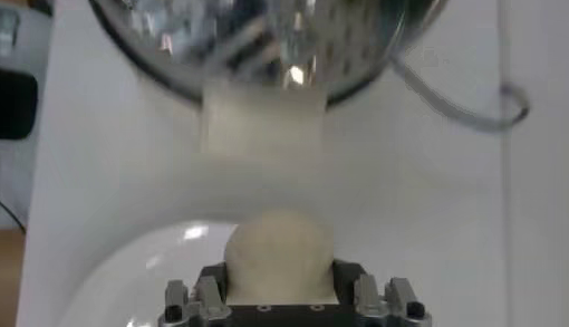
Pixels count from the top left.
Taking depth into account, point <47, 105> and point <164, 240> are 211 millimeters apart.
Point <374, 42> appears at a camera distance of 340 millimeters.
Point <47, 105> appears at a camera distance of 415 millimeters.
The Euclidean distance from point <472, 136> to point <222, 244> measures 365 millimeters.
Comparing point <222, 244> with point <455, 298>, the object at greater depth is point <455, 298>.
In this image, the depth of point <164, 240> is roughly 392 millimeters.
